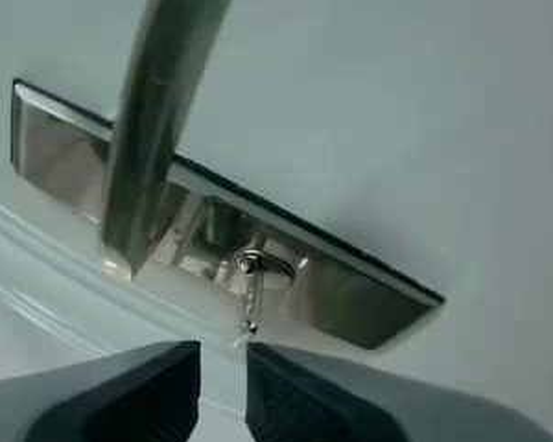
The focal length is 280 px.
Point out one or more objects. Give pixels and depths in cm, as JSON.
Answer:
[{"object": "key", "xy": [253, 282], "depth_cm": 16.3}, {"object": "lock plate", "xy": [63, 157], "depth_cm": 12.9}]

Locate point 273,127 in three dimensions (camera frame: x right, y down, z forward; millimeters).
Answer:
(0, -43, 124)

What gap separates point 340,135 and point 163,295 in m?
0.170

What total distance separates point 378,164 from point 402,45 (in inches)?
2.12

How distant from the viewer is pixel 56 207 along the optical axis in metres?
0.162

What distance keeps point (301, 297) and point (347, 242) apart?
4.7cm

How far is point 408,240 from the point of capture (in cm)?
15.4

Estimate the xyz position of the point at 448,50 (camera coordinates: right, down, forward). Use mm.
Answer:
(75, -69, 100)

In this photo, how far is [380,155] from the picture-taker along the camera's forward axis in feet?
0.422

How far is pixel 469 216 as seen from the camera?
143 mm

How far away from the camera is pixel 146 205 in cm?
9.9

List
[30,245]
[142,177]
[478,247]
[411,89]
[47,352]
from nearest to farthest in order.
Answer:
1. [142,177]
2. [411,89]
3. [478,247]
4. [30,245]
5. [47,352]

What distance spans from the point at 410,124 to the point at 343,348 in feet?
0.577

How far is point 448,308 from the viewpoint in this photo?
18.4cm

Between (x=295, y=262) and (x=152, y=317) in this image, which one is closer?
(x=295, y=262)

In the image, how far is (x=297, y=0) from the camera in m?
0.094

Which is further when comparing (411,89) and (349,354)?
(349,354)

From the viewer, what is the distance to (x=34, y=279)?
0.195 m
